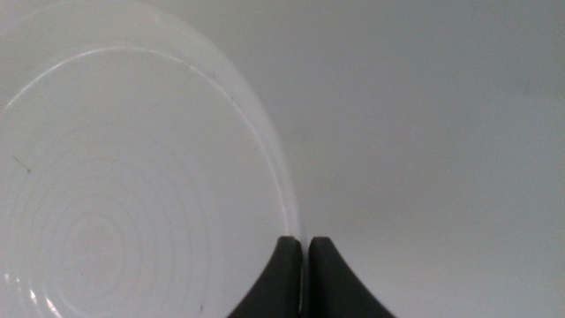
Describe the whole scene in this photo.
A pale, round dish-like object with faint concentric rings fills much of the left side and is cut off by the frame. It rests against a plain grey background. Dark, pointed shapes, likely part of the gripper, poke in at the bottom edge.
For this photo, is the white bowl seen at (116, 177) or the surface at (383, 196) closer to the camera?
the white bowl seen at (116, 177)
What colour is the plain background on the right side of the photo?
The background on the right is grey.
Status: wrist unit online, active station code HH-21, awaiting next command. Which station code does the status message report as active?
The active station code is HH-21.
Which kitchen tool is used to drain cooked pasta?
A colander.
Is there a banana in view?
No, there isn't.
What's the camera depth reading for the surface at (205, 182)?
~157 mm
